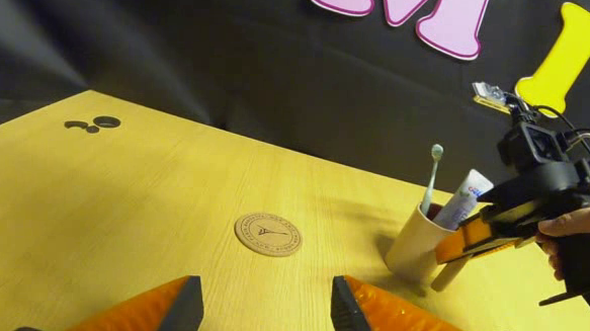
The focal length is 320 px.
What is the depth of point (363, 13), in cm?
51.3
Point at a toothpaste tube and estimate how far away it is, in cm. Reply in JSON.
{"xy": [474, 187], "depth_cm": 35.4}
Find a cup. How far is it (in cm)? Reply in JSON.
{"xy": [411, 255], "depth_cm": 36.7}
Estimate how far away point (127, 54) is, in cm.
58.7
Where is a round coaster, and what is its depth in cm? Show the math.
Location: (267, 233)
Endpoints: (234, 225), (299, 242)
Size in the image = √((299 − 234)² + (242 − 225)²) = 67 px
Actual size ≈ 8.7 cm
Depth = focal length × actual size ÷ size in the image = 320 × 8.7 ÷ 67 = 41.6 cm
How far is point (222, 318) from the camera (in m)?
0.250
